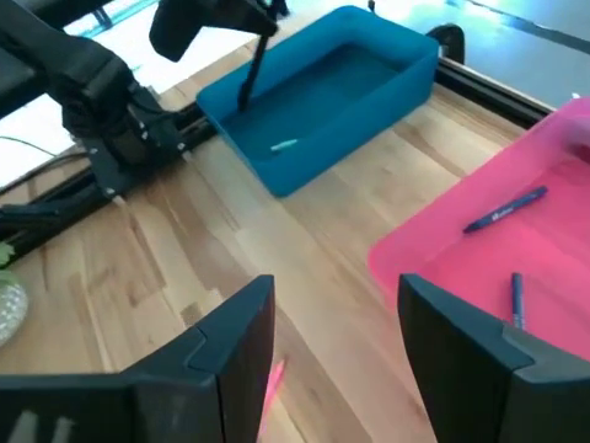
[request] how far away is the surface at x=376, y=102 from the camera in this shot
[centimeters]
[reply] approx. 44.2 cm
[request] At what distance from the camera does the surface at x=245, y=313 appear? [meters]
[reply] approx. 0.081 m
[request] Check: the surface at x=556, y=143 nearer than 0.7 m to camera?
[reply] yep
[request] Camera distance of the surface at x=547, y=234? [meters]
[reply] approx. 0.351 m
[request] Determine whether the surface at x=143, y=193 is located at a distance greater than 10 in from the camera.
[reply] yep
